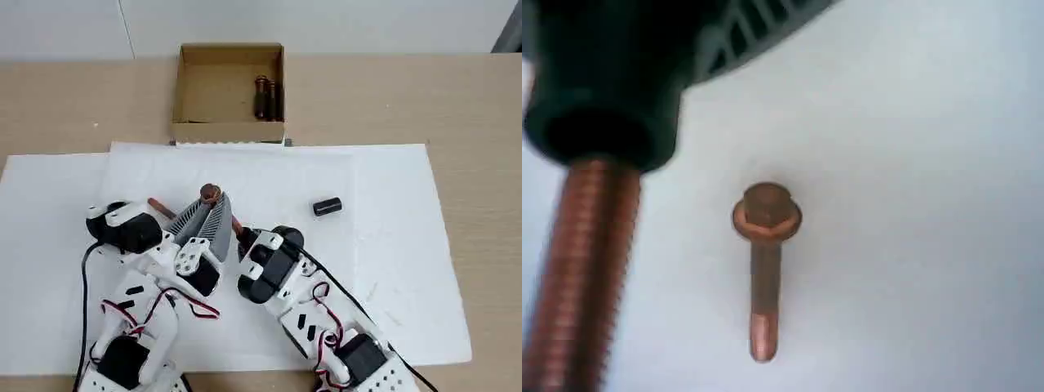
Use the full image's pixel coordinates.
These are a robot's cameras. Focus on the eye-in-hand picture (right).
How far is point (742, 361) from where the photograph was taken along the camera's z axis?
0.193 meters

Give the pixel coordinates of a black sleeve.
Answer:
(599, 107)
